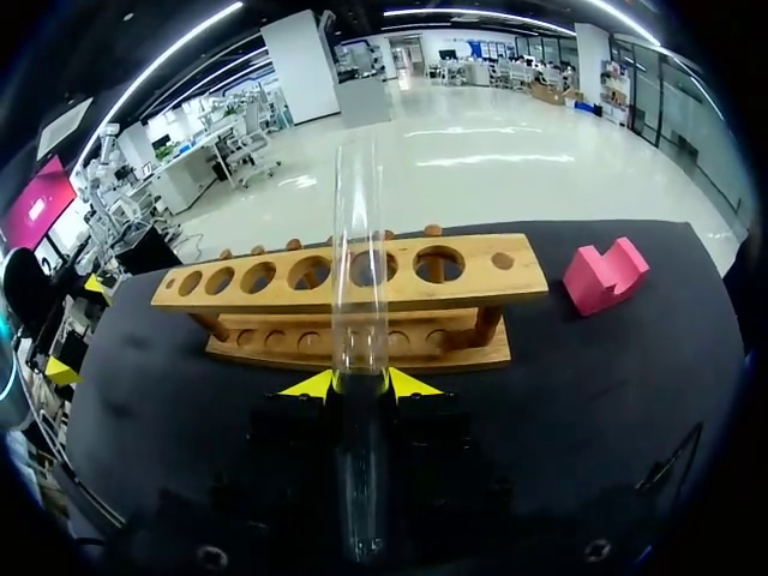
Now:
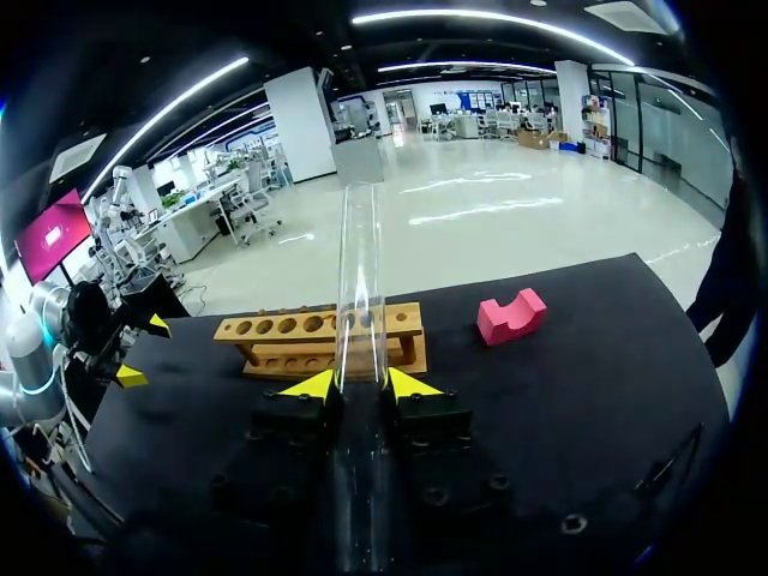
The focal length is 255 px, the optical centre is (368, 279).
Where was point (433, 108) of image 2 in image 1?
[443, 53]
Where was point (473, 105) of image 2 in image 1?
[484, 54]
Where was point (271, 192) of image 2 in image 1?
[271, 134]
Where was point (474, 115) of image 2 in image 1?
[486, 64]
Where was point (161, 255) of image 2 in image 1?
[157, 208]
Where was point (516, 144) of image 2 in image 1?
[529, 96]
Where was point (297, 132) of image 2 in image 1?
[297, 75]
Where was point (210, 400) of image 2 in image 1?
[169, 391]
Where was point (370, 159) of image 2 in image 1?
[375, 100]
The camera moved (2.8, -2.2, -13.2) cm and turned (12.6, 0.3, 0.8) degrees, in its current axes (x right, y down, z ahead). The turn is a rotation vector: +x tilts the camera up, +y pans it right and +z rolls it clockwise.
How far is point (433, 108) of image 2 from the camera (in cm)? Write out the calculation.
Match in image 1: (443, 53)
Lens distortion: too large to triangulate
Depth by eye ≈ 543.0 cm
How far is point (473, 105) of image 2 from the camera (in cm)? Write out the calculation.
Match in image 1: (484, 54)
Lens distortion: too large to triangulate
Depth by eye ≈ 529.7 cm
